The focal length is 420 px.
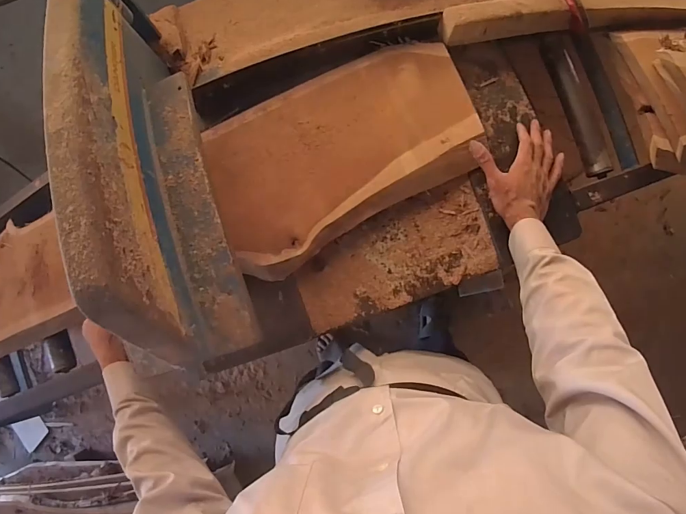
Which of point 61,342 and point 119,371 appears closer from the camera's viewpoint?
point 119,371

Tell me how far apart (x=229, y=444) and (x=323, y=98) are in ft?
4.664

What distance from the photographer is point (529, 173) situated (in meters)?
0.577

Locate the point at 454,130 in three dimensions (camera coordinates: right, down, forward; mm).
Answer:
(167, -193, 599)

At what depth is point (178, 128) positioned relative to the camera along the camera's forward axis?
49.3 cm

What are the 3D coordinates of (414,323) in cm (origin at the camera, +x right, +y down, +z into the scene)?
(27.2, 25.4, 156.8)

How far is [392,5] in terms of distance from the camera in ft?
2.156

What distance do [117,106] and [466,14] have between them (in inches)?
20.22

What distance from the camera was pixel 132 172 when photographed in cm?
41.4

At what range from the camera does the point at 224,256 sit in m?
0.478

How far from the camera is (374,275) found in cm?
63.7

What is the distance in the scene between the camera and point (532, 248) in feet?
1.697

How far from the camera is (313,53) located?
6.290 feet

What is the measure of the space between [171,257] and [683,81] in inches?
33.60

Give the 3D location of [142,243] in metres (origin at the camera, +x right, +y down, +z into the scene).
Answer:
(-0.204, -0.015, 0.391)

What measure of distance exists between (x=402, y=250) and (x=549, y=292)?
243mm

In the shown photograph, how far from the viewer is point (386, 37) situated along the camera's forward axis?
23.39 inches

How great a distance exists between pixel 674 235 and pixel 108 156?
2181mm

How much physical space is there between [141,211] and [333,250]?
0.997 ft
